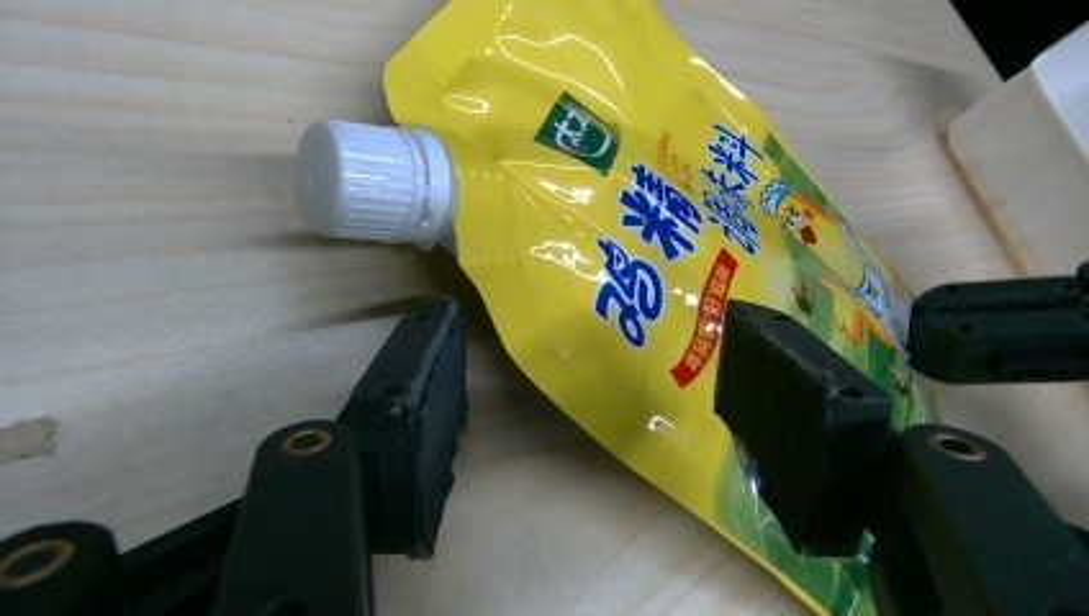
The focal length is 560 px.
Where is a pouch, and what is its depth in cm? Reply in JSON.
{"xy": [617, 232], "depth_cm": 11.3}
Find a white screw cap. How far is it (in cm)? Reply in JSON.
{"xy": [373, 180], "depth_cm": 9.9}
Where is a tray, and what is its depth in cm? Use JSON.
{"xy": [1028, 155], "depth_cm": 29.5}
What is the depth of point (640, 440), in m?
0.099
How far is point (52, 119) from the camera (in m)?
0.100
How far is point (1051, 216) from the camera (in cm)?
29.2
